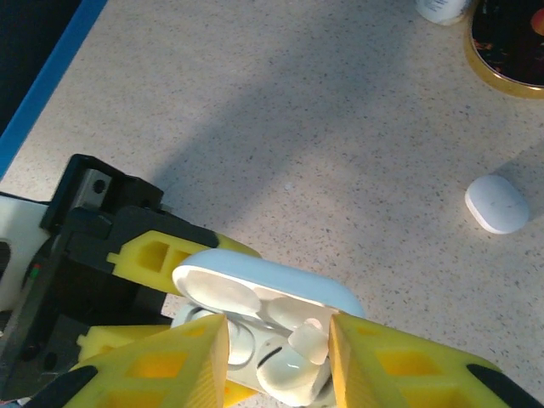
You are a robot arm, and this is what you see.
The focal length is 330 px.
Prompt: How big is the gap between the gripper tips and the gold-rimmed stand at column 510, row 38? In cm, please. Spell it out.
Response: Forty-two centimetres

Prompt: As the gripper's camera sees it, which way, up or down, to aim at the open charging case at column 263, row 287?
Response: Up

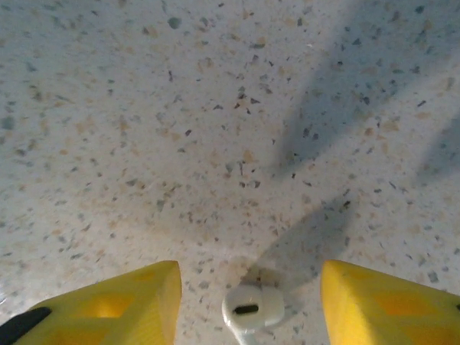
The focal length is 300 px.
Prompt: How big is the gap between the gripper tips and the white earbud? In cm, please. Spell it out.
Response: Two centimetres

